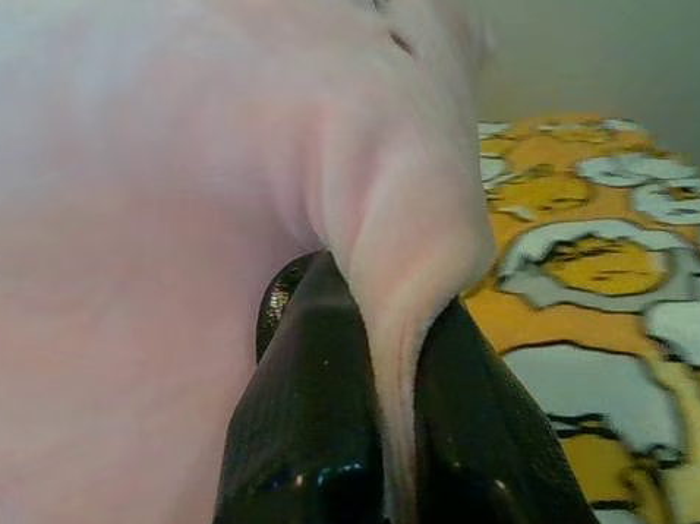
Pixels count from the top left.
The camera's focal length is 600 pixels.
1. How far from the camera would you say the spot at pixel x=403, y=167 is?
Depth: 0.080 m.
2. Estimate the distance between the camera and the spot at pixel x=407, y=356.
0.065 m.
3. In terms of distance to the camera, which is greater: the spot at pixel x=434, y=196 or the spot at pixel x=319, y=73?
I'd go with the spot at pixel x=319, y=73.
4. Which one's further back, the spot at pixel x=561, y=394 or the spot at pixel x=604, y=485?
Looks like the spot at pixel x=561, y=394.
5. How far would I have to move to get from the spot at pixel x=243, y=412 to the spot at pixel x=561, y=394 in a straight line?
I'd say 0.395 m.
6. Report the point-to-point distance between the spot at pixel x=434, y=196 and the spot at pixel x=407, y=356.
About 0.022 m.
